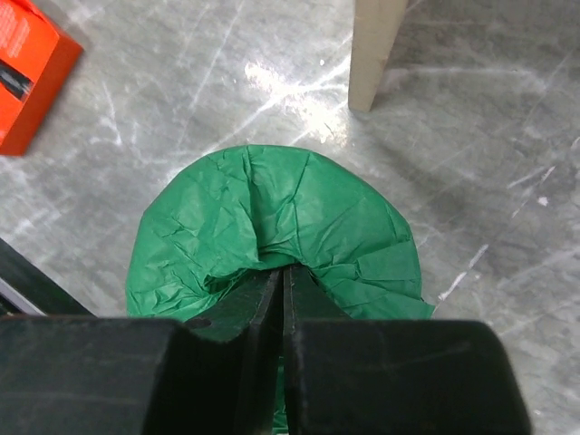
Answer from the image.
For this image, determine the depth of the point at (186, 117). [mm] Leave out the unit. 246
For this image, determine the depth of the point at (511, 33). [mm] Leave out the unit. 216
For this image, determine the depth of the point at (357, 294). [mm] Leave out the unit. 142
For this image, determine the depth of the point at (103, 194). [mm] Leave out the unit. 259
